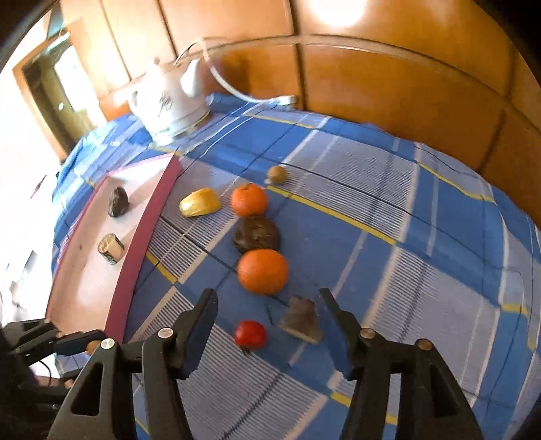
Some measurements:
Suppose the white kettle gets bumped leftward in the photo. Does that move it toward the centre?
No.

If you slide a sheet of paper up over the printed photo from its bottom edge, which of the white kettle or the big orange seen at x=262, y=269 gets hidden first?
The big orange.

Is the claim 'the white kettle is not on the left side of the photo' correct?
No.

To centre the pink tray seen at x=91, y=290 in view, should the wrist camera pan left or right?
Left.

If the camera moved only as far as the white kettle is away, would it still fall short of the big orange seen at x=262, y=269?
No.

